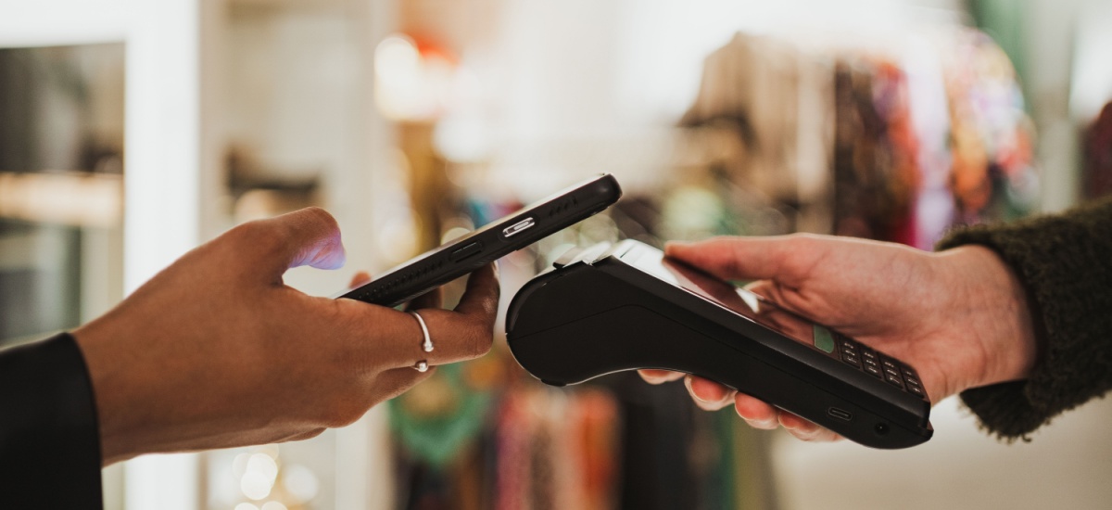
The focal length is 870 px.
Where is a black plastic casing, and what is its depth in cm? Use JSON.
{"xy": [700, 344], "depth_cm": 33.5}
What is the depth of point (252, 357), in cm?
26.8
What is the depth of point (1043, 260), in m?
0.406
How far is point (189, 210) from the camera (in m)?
0.501
